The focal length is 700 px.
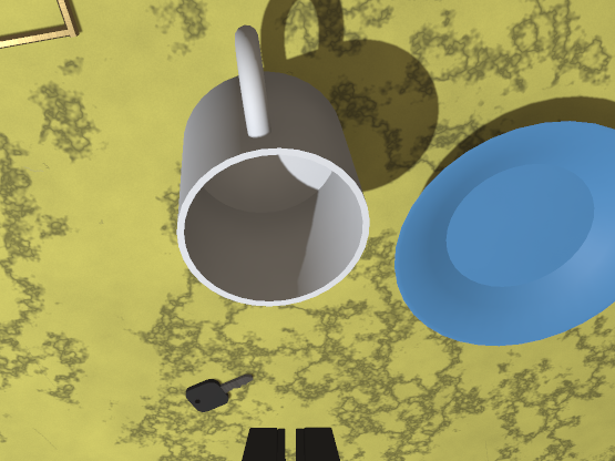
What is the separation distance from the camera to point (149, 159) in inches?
14.29

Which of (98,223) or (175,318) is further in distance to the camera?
(175,318)

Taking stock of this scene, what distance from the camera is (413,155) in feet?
1.245

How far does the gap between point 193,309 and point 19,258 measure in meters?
0.103

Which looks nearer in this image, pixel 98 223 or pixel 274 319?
pixel 98 223

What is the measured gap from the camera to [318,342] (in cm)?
45.2

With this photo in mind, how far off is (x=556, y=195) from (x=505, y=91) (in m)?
0.075

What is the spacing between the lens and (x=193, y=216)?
33.5cm

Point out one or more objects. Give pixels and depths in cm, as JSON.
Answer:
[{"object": "hex key", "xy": [22, 38], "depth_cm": 31.6}, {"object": "plate", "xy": [526, 234], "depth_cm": 41.4}, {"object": "mug", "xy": [268, 201], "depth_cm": 38.1}]

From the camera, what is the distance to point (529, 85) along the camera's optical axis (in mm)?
363

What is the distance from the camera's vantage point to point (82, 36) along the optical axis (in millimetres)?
323

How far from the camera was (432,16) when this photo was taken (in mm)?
336

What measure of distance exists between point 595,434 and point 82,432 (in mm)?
379

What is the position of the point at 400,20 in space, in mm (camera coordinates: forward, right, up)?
(335, 44, 100)

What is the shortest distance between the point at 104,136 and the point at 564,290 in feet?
0.936

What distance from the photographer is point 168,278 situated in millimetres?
409

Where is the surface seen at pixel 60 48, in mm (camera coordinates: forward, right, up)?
(325, -115, 85)
